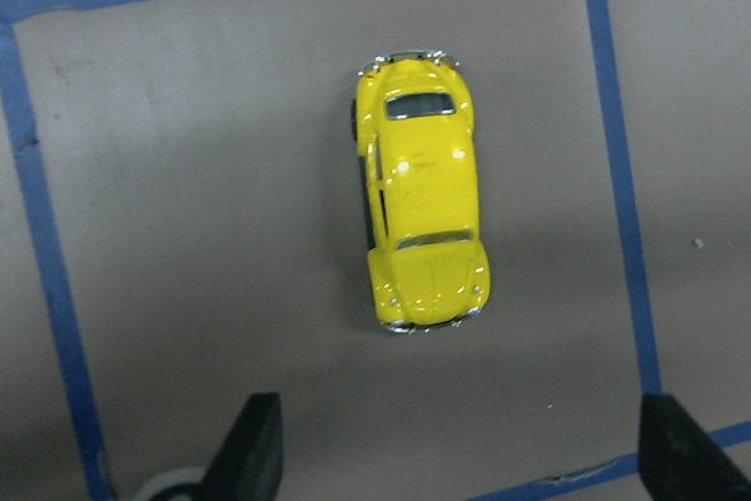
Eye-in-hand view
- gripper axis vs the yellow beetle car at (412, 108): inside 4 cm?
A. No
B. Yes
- A. No
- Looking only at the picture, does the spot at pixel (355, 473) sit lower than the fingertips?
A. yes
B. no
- A. yes
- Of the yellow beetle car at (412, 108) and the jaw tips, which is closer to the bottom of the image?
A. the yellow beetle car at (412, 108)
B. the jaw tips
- B. the jaw tips
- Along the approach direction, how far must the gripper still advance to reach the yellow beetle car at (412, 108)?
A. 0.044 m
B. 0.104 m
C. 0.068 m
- C. 0.068 m
